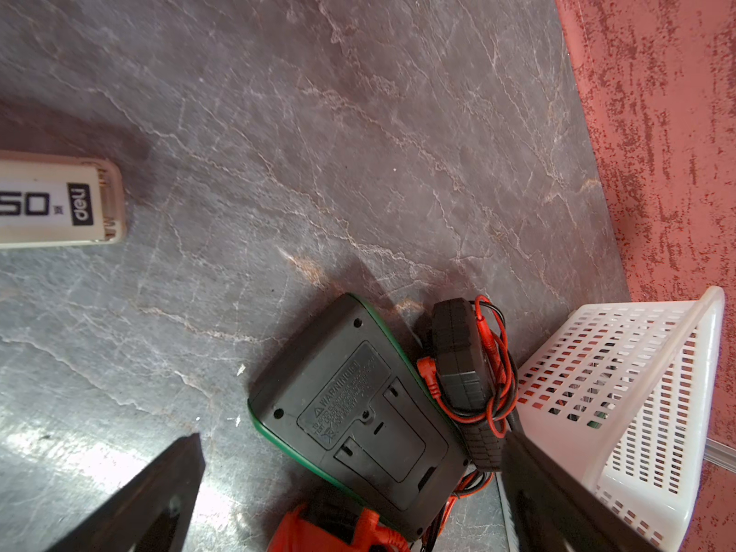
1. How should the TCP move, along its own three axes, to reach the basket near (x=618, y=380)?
Right 21.1cm; down 9.2cm; forward 11.9cm
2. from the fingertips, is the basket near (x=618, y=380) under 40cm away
Yes
